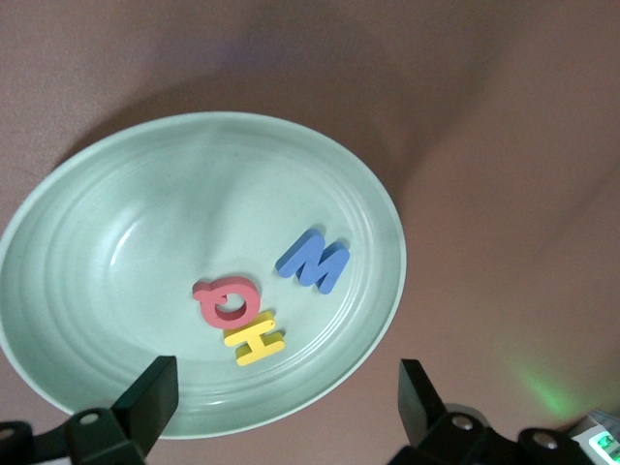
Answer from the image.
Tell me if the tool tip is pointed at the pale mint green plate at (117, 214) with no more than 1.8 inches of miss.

No

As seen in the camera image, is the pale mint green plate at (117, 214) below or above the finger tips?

Above

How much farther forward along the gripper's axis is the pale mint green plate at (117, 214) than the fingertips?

1.6 centimetres

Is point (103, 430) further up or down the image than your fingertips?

Down

